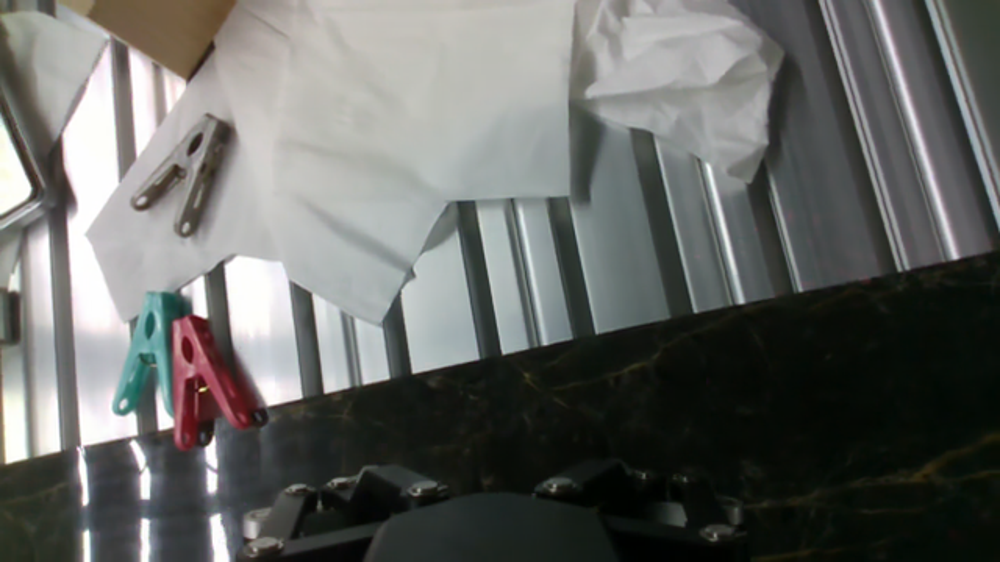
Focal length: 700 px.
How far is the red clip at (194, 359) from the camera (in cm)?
30.6
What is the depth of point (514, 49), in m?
0.304
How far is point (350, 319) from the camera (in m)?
0.309
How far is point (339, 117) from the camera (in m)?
0.314
